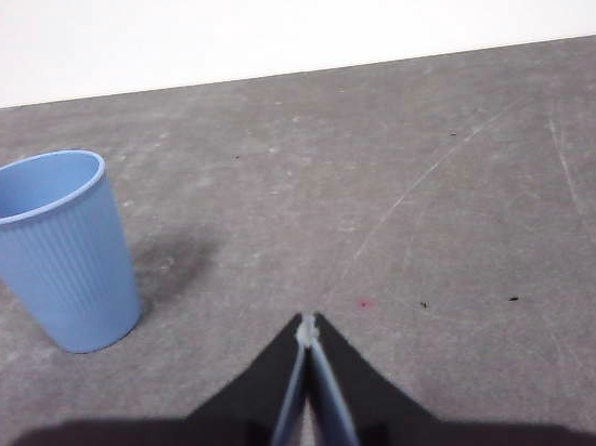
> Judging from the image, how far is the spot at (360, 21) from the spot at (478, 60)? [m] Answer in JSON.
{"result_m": 0.170}
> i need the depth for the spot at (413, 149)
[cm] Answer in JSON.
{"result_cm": 46.5}
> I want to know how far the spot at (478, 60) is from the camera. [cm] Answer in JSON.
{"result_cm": 65.4}
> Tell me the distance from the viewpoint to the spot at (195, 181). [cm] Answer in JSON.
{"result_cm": 48.2}
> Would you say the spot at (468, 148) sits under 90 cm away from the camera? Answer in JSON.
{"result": true}
